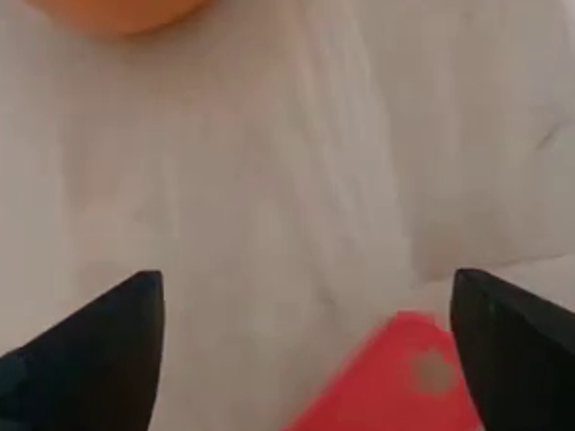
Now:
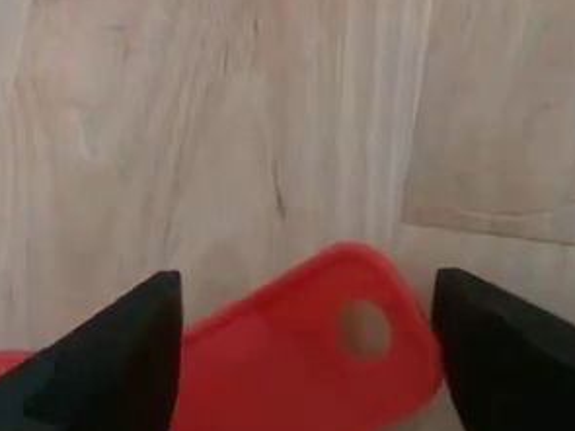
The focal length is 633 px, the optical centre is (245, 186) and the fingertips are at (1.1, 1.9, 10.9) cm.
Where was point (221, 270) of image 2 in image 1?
[301, 360]
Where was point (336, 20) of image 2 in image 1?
[315, 150]
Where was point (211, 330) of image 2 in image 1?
[316, 409]
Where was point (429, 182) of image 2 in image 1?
[430, 245]
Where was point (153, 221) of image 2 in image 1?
[233, 338]
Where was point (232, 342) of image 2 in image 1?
[336, 413]
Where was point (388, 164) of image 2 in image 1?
[395, 240]
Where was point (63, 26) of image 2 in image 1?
[99, 222]
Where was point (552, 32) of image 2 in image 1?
[471, 119]
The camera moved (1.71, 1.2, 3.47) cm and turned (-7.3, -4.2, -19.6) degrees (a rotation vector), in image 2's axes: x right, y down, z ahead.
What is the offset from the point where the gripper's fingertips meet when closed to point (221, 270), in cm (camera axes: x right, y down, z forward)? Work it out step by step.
Match in image 1: (301, 360)
Lens distortion: small
With the camera's turn undone = (301, 360) rotated by (7.3, 4.2, 19.6) degrees = (298, 294)
Shift in x = 298 - 221 = 77 px
Pixels from centre = 298 - 245 = 53 px
Depth = (focal length × move right - pixels from centre × move ahead) / shift = (633 × 1.71 - 53 × 3.47) / 77 = (1082.43 - 183.91) / 77 = 898.52 / 77 = 11.7 cm
Right of the camera = (x - centre x) × depth / focal length = (221 - 245) × 11.7 / 633 = -0.4 cm
Down from the camera = (y - centre y) × depth / focal length = (270 - 186) × 11.7 / 633 = 1.6 cm
From the fingertips = (right, down, depth) - fingertips = (-0.4, 1.6, 11.7) - (1.1, 1.9, 10.9) = (-1.5, -0.3, 0.8) cm
If I closed now, would that point be between the fingertips? maybe
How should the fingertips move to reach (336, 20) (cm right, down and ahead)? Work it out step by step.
Match in image 1: (315, 150)
Lens distortion: small
With the camera's turn undone = (315, 150) rotated by (7.3, 4.2, 19.6) degrees = (385, 103)
Shift in y = 103 - 20 = 83 px
Pixels from centre = 103 - 186 = -83 px
Depth = (focal length × move down - pixels from centre × move ahead) / shift = (633 × 1.2 - (-83) × 3.47) / 83 = (759.6 - (-288.01)) / 83 = 1047.61 / 83 = 12.6 cm
Right of the camera = (x - centre x) × depth / focal length = (336 - 245) × 12.6 / 633 = 1.8 cm
Down from the camera = (y - centre y) × depth / focal length = (20 - 186) × 12.6 / 633 = -3.3 cm
From the fingertips = (right, down, depth) - fingertips = (1.8, -3.3, 12.6) - (1.1, 1.9, 10.9) = (0.7, -5.2, 1.7) cm
If I closed now, would that point be between the fingertips? no
